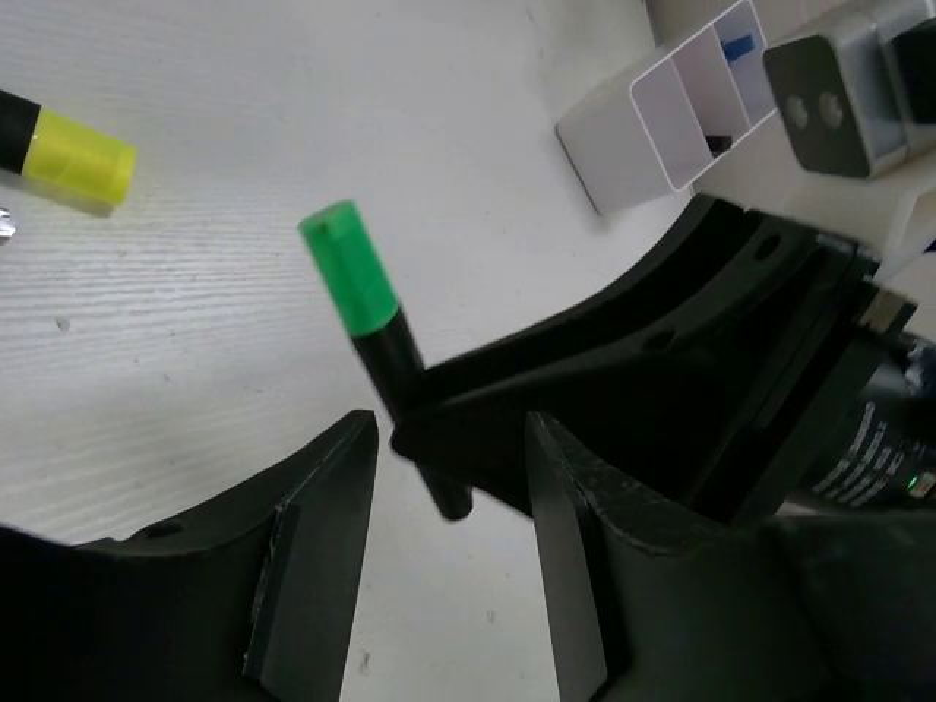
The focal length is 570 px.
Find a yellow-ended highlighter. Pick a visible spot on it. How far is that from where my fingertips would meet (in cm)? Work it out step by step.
Where the fingertips would meet: pixel (449, 421), depth ≈ 14.9 cm
Yellow-ended highlighter: pixel (47, 146), depth ≈ 20.1 cm
Forward = object depth - fingertip depth = 20.1 - 14.9 = 5.2 cm
Right of the fingertips ≈ -14.5 cm
Down from the fingertips ≈ -9.2 cm
Straight-line distance = sqrt(forward^2 + right^2 + down^2) = sqrt(5.2^2 + (-14.5)^2 + (-9.2)^2) = 17.9 cm
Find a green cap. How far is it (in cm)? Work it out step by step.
Location: (337, 237)
Opposite edges: (323, 209), (379, 328)
Size in the image = sqrt((379 - 323)^2 + (328 - 209)^2) = 132 px
Real size ≈ 3.4 cm
Distance from the camera = focal length * real size / size in the image = 570 * 3.4 / 132 = 14.7 cm
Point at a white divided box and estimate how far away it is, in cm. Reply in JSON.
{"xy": [632, 138], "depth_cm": 44.6}
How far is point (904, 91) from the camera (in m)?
0.136
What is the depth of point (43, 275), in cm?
20.8
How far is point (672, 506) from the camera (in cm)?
8.4
